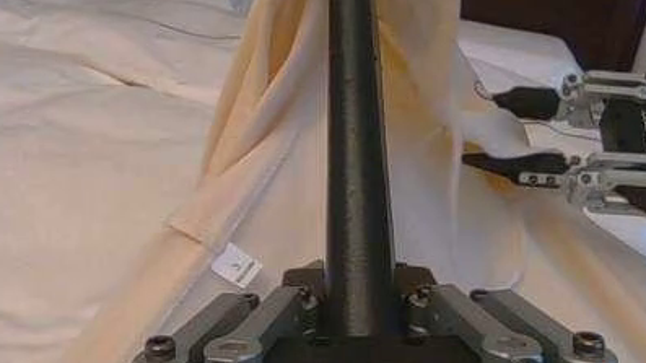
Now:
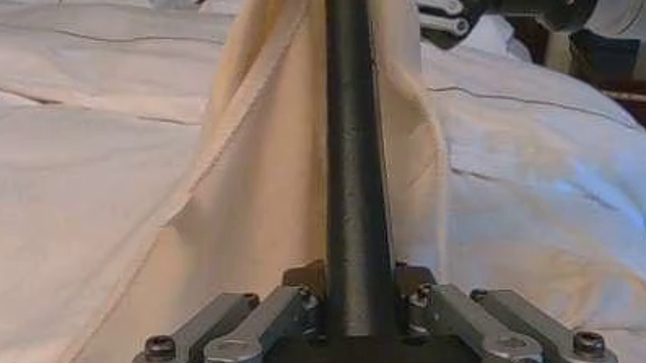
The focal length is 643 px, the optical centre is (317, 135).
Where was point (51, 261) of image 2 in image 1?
[140, 228]
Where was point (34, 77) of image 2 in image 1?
[127, 59]
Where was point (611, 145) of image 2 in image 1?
out of view
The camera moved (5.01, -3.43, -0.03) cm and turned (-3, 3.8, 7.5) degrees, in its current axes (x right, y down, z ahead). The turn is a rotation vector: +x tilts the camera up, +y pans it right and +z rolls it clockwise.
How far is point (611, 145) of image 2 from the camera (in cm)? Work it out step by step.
In image 1: out of view, so can't triangulate
Depth by eye ≈ 80.2 cm
